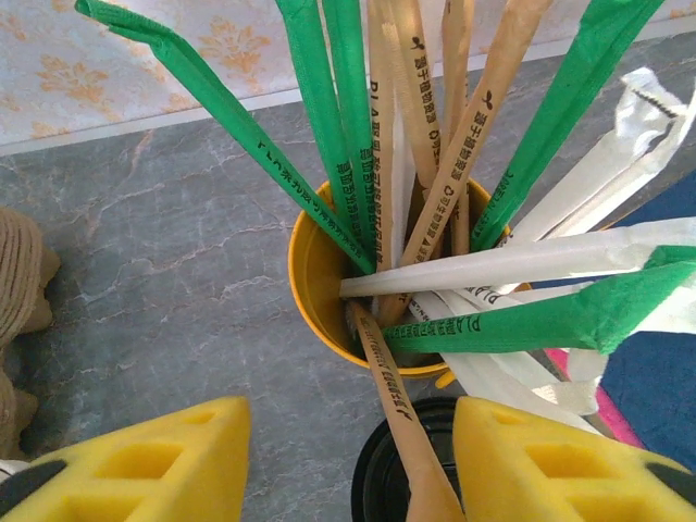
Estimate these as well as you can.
Between point (147, 482) and point (607, 328), what's closest to the camera? -> point (147, 482)
Between point (656, 113) and point (112, 421), what's closest to the camera? -> point (656, 113)
Between point (183, 340) and point (456, 182), what's closest to the camera? -> point (456, 182)
How far away does point (8, 228) sit from the point where this was shot? -> 28.2 centimetres
What distance separates point (656, 113) from point (112, 421)? -> 34.7 centimetres
In the actual world, point (147, 482) is how far from point (8, 228)? -> 30.4 centimetres
how far apart point (456, 182) and point (607, 328) -> 8.6 centimetres
